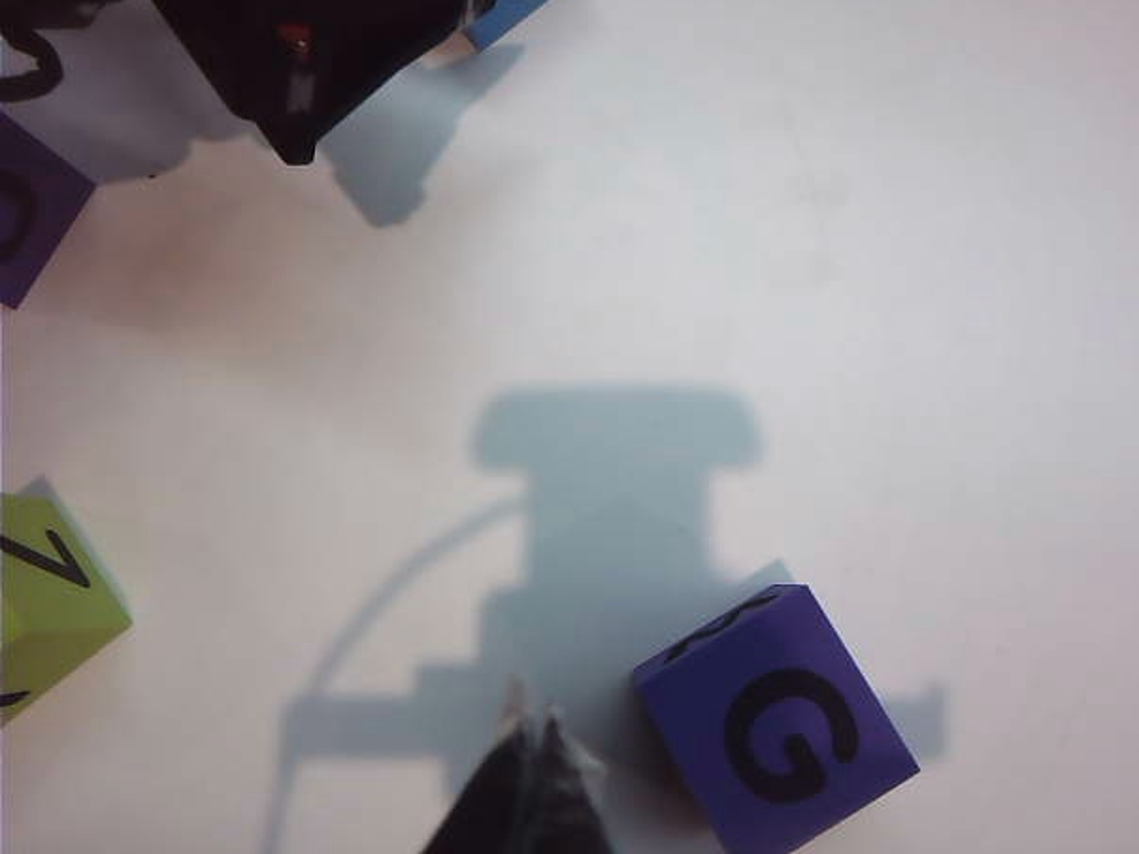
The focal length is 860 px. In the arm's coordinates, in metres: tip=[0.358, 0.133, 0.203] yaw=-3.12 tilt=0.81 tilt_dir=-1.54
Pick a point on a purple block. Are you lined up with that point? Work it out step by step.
Purple block: at (777, 719)
Where the gripper would land if it went straight down: (596, 668)
Error right in the image ≈ 0.046 m
Error up in the image ≈ -0.009 m
Image right, in the arm's axes = (cos(yaw), sin(yaw)) = (cos(-3.12), sin(-3.12)) = (-1.000, -0.022)
Image up, in the arm's axes = (-sin(yaw), cos(yaw)) = (0.022, -1.000)
Move = error right · image right + error up · image up = 0.046 · (-1.000, -0.022) + (-0.009) · (0.022, -1.000) = (-0.046, 0.008) m
Goal = tip + move = (0.358, 0.133) + (-0.046, 0.008) = (0.312, 0.141) m
Length of the move = √((-0.046)² + 0.008²) = 0.047 m
Lined up (within 0.02 m)? 0.047 ≥ 0.02, so no
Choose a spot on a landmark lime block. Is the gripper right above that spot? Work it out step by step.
Landmark lime block: at (46, 602)
Where the gripper would land if it went straight down: (596, 668)
Error right in the image ≈ -0.150 m
Error up in the image ≈ 0.016 m
Image right, in the arm's axes = (cos(yaw), sin(yaw)) = (cos(-3.12), sin(-3.12)) = (-1.000, -0.022)
Image up, in the arm's axes = (-sin(yaw), cos(yaw)) = (0.022, -1.000)
Move = error right · image right + error up · image up = -0.150 · (-1.000, -0.022) + 0.016 · (0.022, -1.000) = (0.150, -0.013) m
Goal = tip + move = (0.358, 0.133) + (0.150, -0.013) = (0.508, 0.120) m
Length of the move = √(0.150² + (-0.013)²) = 0.151 m
Lined up (within 0.02 m)? 0.151 ≥ 0.02, so no
